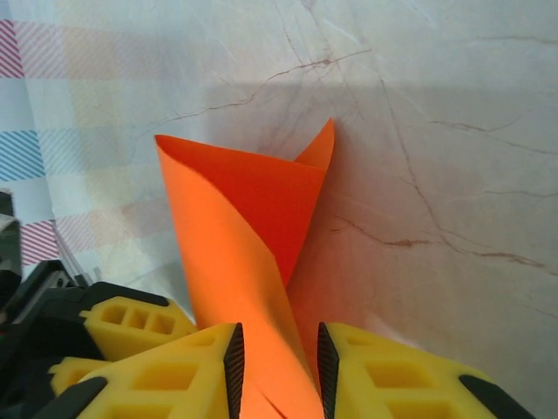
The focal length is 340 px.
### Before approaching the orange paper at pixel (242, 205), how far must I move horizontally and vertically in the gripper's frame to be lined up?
left 1.0 centimeters; up 3.4 centimeters

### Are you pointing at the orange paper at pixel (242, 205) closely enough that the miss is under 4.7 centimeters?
yes

